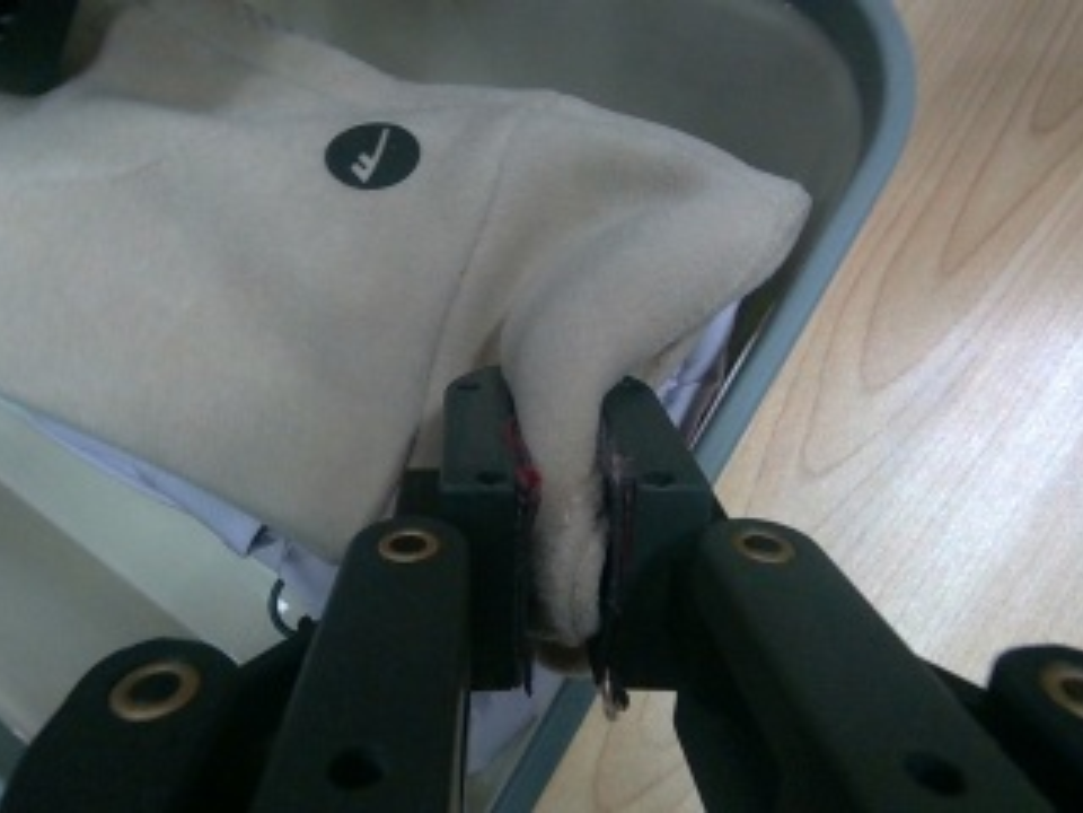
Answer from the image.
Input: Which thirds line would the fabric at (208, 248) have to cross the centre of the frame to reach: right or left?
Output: Right
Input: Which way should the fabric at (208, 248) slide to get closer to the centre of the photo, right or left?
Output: Right
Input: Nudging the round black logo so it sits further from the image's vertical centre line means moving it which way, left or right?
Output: Left
